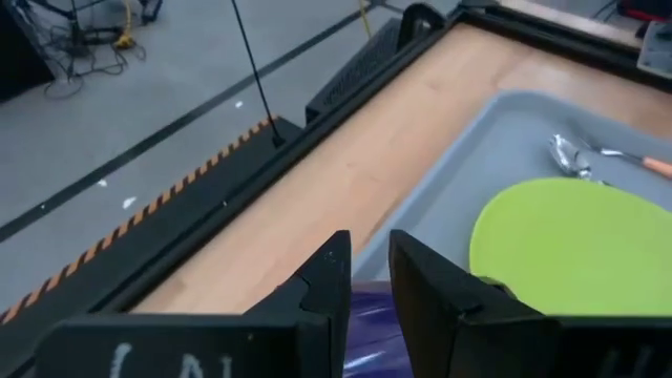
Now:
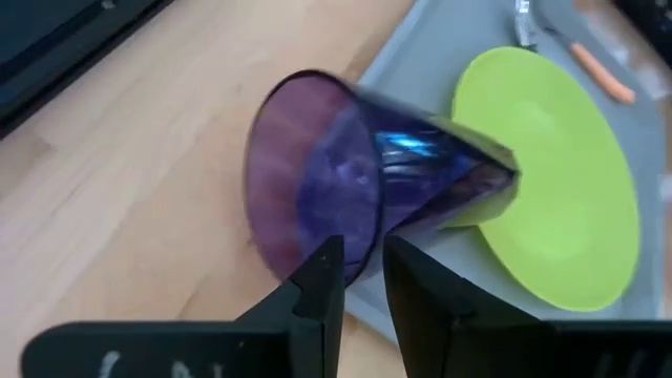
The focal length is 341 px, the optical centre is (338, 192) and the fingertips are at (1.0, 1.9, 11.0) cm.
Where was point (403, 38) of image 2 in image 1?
[426, 185]
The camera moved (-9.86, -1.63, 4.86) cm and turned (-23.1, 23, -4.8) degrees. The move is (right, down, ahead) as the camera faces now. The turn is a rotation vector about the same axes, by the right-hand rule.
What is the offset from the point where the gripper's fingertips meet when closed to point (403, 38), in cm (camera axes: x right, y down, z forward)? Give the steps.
In image 1: (426, 185)
Lens distortion: small
With the camera's turn undone = (426, 185) rotated by (23.1, -23, 4.8) degrees = (293, 41)
Parallax in x = 293 - 403 = -110 px
Pixels from centre = 293 - 338 = -45 px
Depth = (focal length * move right - pixels from centre * move ahead) / parallax = (341 * (-9.86) - (-45) * 4.86) / (-110) = (-3362.26 - (-218.7)) / (-110) = -3143.56 / (-110) = 28.6 cm
Right of the camera = (x - centre x) * depth / focal length = (403 - 338) * 28.6 / 341 = 5.5 cm
Down from the camera = (y - centre y) * depth / focal length = (38 - 192) * 28.6 / 341 = -12.9 cm
Offset = (right, down, depth) - fingertips = (5.5, -12.9, 28.6) - (1.0, 1.9, 11.0) = (4.5, -14.8, 17.6) cm
Between the fingers? no
